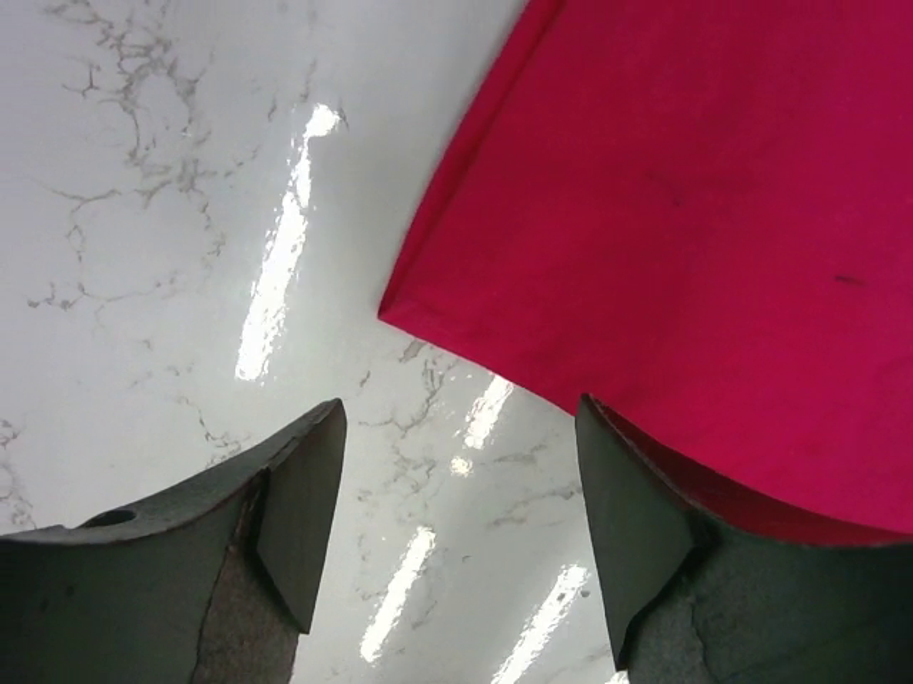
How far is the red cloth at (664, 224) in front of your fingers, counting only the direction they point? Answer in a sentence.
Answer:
Looking down the gripper's axis, the fingertips are behind the red cloth at (664, 224) by 77 mm.
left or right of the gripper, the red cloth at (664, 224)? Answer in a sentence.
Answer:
Relative to my fingers, the red cloth at (664, 224) is on my right.
